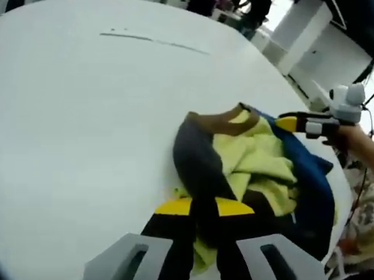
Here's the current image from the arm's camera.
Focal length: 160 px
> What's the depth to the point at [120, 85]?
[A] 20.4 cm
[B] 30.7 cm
A
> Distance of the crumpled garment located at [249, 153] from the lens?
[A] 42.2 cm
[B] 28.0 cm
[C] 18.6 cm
C
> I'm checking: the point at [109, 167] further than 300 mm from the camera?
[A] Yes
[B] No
B
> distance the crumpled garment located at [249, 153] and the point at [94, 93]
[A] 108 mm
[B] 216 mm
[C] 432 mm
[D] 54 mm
B
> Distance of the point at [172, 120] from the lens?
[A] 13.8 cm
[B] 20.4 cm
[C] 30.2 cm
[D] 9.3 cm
B
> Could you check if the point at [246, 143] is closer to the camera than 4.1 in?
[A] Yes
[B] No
B
